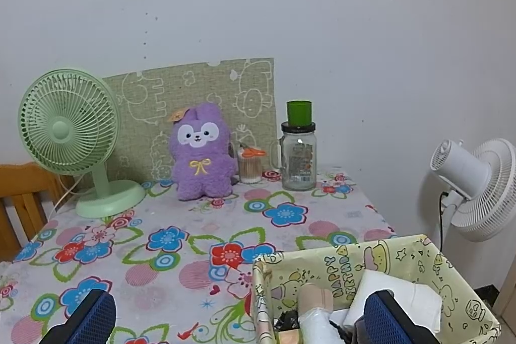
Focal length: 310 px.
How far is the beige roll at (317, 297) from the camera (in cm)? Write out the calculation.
True size: about 3.3 cm
Edge pixels: (297, 300), (332, 296)
Size in pixels = sqrt((332 - 297)^2 + (300 - 296)^2) = 35 px
Depth = focal length * true size / size in pixels = 310 * 3.3 / 35 = 29.2 cm
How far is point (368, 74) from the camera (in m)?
0.683
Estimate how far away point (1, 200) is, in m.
0.776
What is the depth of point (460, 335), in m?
0.215
